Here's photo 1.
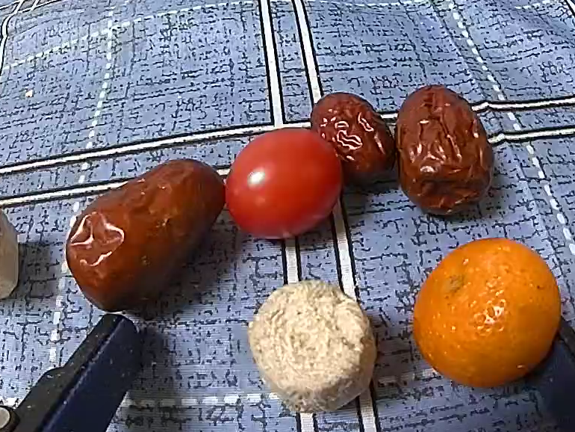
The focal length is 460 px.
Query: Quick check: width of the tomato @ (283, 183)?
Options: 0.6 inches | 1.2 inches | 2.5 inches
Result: 1.2 inches
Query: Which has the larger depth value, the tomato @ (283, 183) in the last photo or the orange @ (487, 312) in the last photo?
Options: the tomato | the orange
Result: the tomato
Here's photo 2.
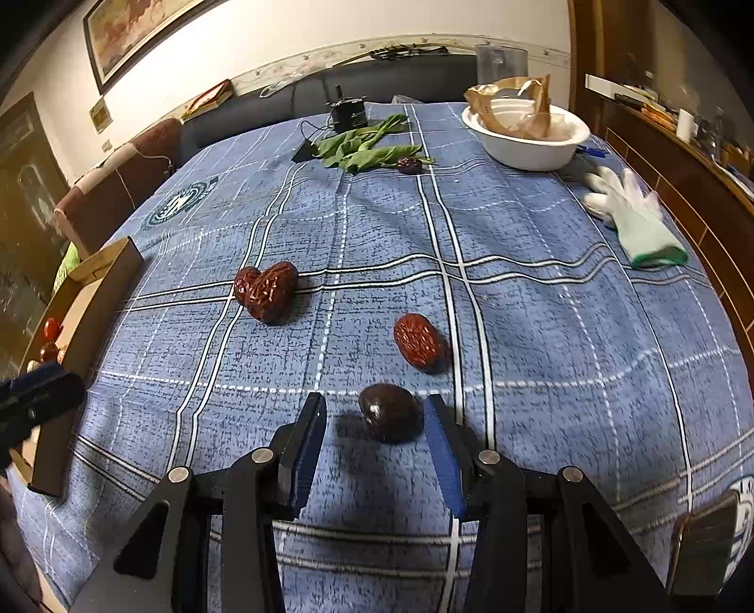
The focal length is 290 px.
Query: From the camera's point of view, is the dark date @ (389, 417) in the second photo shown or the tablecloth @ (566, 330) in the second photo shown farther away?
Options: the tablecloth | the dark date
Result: the tablecloth
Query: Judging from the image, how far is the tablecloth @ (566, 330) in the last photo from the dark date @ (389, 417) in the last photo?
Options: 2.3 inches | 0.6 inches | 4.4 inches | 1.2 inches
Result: 4.4 inches
